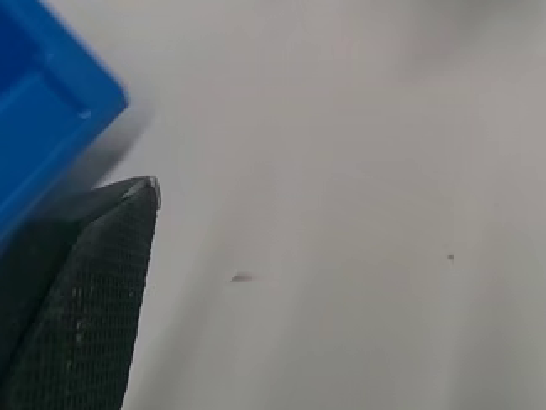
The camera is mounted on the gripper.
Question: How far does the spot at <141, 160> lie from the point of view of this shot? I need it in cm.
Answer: The camera is 23 centimetres from the spot at <141, 160>.

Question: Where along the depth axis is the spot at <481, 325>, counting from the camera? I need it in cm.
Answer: 18 centimetres, roughly.

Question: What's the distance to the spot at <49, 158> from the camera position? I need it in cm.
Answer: I'd estimate 19 centimetres.

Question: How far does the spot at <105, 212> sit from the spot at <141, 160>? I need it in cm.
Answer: I'd say 15 centimetres.

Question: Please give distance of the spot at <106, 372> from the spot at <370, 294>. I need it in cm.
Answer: They're about 12 centimetres apart.

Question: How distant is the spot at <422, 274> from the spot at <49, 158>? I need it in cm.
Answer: About 11 centimetres.

